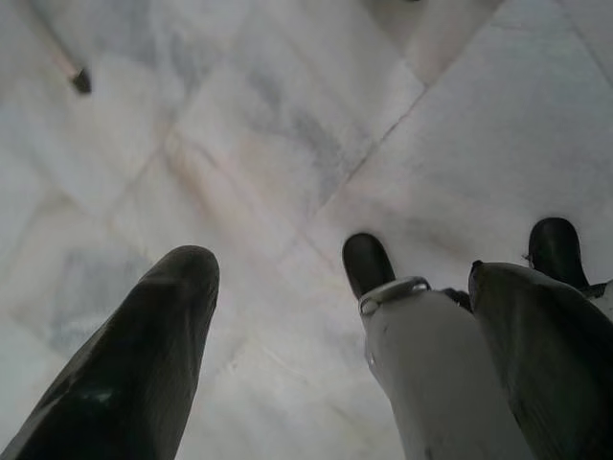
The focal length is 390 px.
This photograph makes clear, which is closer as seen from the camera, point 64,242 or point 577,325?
point 577,325

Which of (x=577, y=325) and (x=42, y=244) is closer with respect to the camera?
(x=577, y=325)

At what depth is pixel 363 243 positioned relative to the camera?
619mm

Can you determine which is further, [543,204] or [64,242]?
[64,242]

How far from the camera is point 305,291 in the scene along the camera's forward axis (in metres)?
0.66

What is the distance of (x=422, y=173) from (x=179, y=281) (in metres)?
0.59

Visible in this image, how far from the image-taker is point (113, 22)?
622 millimetres

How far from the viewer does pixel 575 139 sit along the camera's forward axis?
0.60 meters

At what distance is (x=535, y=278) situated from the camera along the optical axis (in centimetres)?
8.1

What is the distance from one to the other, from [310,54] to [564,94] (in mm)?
400

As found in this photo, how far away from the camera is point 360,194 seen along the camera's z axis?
632mm

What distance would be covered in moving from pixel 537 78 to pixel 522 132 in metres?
0.09

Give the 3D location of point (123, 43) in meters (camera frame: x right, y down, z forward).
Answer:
(-0.301, -0.298, 0.626)

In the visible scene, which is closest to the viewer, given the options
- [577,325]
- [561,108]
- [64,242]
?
[577,325]

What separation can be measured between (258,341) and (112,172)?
382 millimetres

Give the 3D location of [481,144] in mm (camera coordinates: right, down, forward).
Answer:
(272, -131, 610)

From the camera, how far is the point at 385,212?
631 millimetres

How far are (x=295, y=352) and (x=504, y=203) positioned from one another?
42.4 centimetres

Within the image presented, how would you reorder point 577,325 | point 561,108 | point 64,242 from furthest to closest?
point 64,242 → point 561,108 → point 577,325

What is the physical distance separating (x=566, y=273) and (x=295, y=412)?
496mm

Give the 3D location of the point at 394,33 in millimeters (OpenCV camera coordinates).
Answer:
(134, -304, 605)

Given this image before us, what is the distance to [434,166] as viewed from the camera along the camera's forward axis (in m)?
0.62

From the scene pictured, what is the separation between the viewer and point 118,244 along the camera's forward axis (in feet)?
2.24
